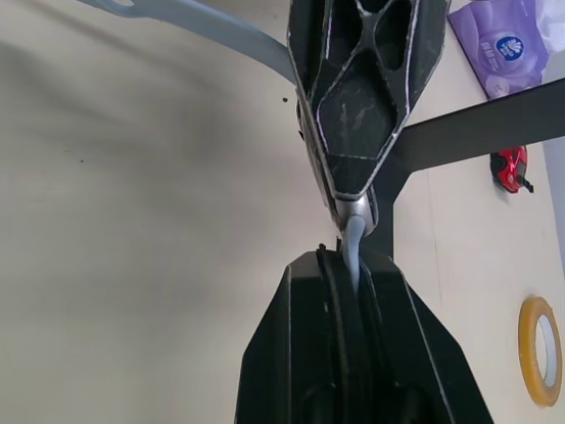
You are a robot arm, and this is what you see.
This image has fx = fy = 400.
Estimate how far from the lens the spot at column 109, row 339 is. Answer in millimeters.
around 125 mm
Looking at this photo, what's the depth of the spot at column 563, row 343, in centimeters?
around 49.9 cm
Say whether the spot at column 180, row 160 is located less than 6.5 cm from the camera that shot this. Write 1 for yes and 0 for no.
0
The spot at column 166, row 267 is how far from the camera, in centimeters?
around 14.3 cm
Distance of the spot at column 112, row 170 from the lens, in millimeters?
around 135 mm
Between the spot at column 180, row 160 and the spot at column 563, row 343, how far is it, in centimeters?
around 55.7 cm
